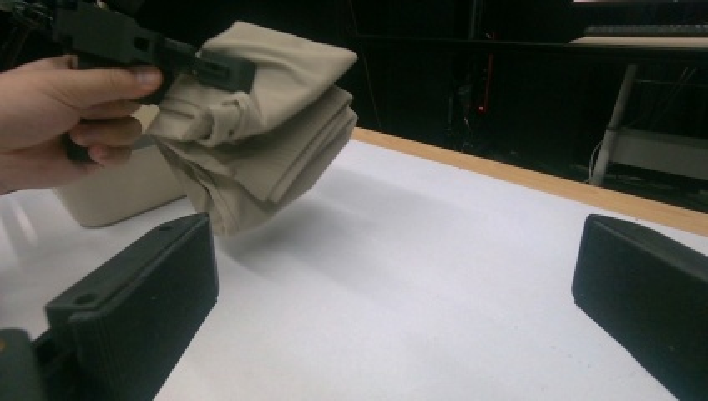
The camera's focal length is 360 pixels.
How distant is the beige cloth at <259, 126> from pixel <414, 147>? Roughly 0.40 m.
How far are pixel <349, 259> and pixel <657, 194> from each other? Roughly 2.23 m.
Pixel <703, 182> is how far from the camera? Roughly 1.83 m.
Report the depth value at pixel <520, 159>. Roughly 2.16 m.
